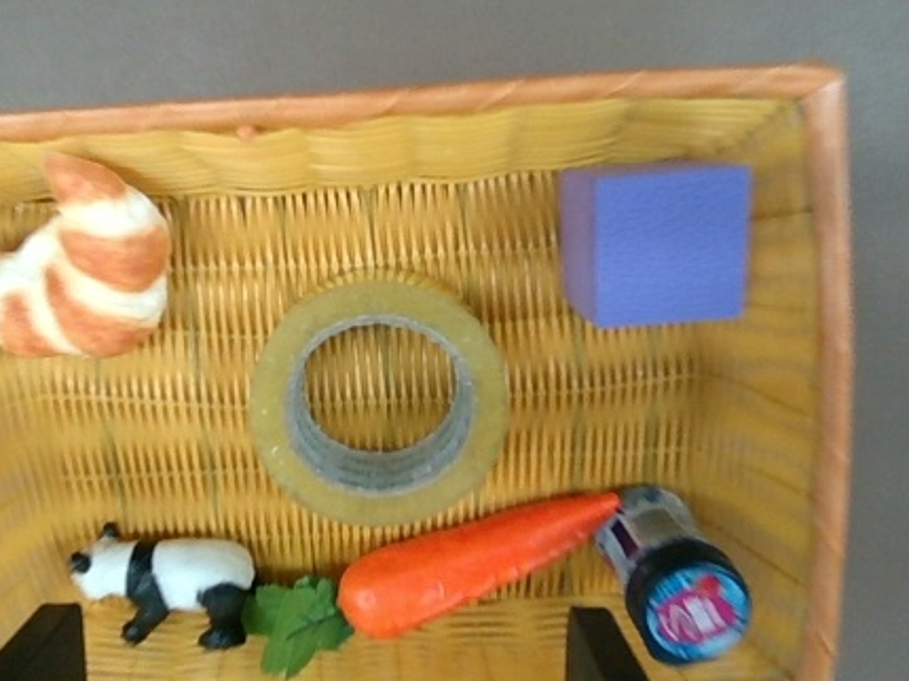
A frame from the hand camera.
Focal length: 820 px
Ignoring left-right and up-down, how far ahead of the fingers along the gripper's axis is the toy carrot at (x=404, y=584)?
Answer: 22.3cm.
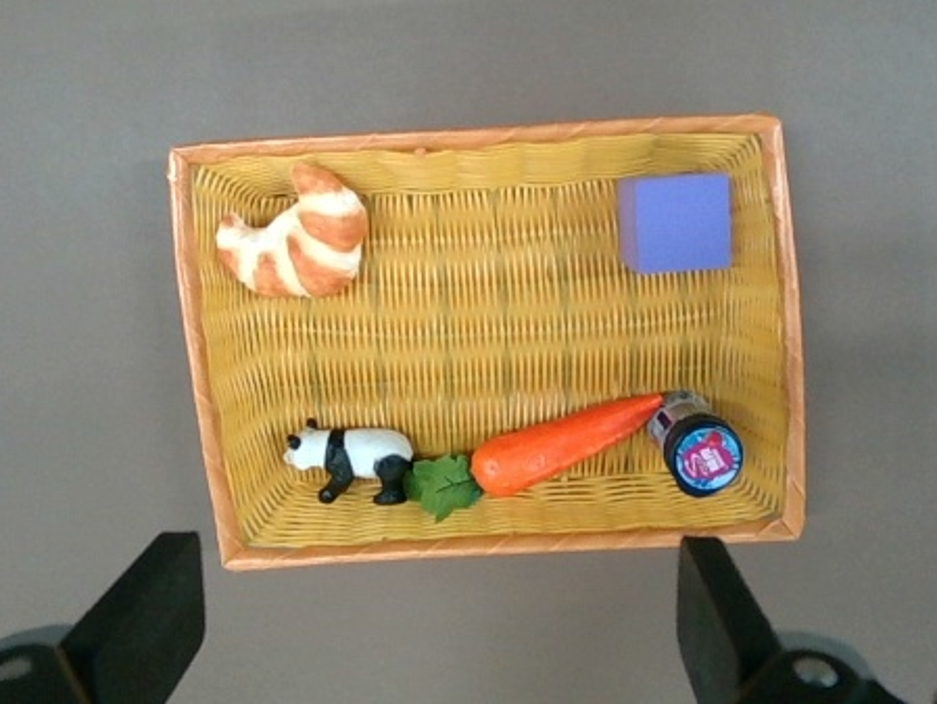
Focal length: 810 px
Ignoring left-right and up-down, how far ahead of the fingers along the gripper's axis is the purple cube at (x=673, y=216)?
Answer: 36.4cm.
